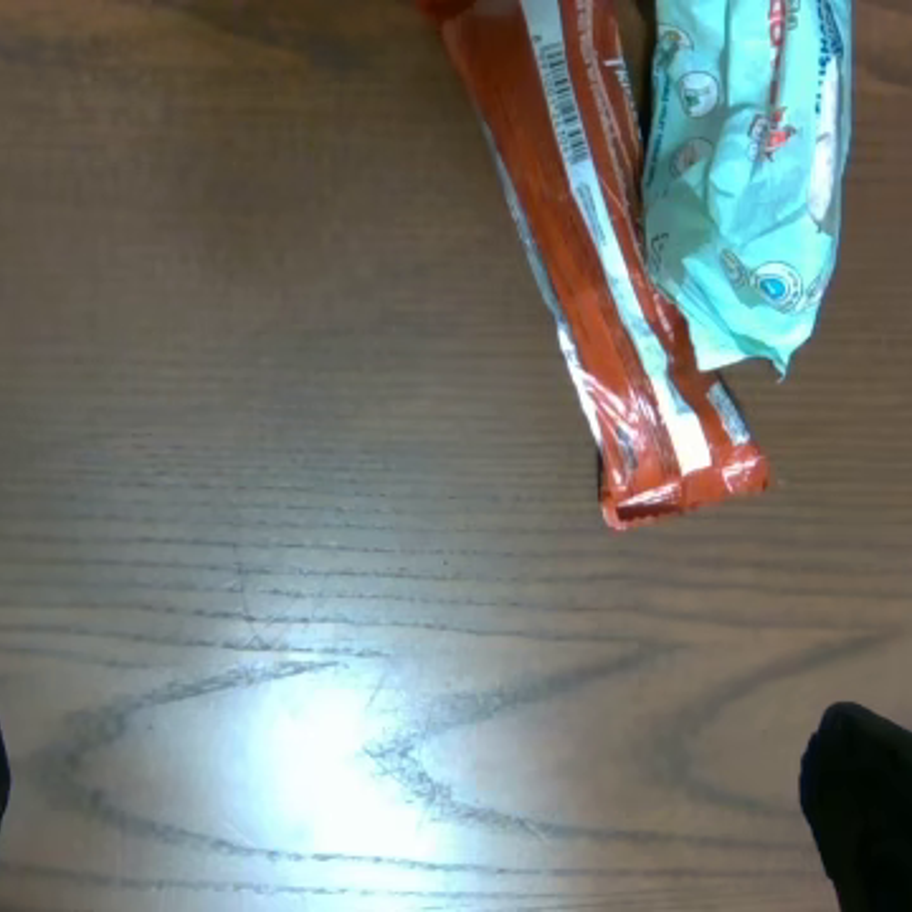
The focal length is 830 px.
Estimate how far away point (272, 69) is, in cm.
23.1
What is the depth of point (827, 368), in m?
0.269
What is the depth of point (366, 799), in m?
0.281
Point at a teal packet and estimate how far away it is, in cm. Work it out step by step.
Position in the image: (753, 54)
Edges: (644, 176), (838, 189)
Span in the image = sqrt((838 - 644)^2 + (189 - 176)^2) = 194 px
Real span: about 5.2 cm
Distance from the camera = focal length * real span / span in the image = 830 * 5.2 / 194 = 22.2 cm
